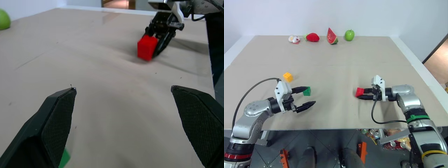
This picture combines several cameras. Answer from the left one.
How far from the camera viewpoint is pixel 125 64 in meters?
0.307

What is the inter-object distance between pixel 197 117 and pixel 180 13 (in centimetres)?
29.0

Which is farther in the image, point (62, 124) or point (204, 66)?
point (204, 66)

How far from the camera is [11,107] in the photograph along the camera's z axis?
22.1 cm

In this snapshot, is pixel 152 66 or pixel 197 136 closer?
pixel 197 136

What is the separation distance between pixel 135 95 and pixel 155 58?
0.444ft

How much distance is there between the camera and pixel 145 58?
0.306 meters

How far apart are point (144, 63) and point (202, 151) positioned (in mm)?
252

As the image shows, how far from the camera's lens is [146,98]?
22.4 centimetres

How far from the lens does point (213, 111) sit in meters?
0.064

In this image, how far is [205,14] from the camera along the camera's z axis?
1.048 ft

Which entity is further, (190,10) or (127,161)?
(190,10)

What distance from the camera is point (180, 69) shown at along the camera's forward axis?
28.8cm

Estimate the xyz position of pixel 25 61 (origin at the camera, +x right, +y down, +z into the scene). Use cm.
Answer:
(-21.5, -5.8, 34.0)

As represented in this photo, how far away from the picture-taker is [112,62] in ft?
1.034

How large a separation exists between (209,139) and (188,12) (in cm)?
33.8

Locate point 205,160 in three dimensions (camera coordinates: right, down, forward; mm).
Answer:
(45, 36, 65)

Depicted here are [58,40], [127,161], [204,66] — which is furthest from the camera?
[58,40]

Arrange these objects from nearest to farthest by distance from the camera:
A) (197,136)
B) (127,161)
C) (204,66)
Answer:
(197,136)
(127,161)
(204,66)

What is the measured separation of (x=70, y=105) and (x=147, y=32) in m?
0.295

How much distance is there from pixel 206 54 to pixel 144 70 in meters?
0.178

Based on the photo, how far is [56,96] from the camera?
0.252ft

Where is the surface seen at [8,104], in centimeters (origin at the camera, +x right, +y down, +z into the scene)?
(-17.2, 3.4, 22.7)
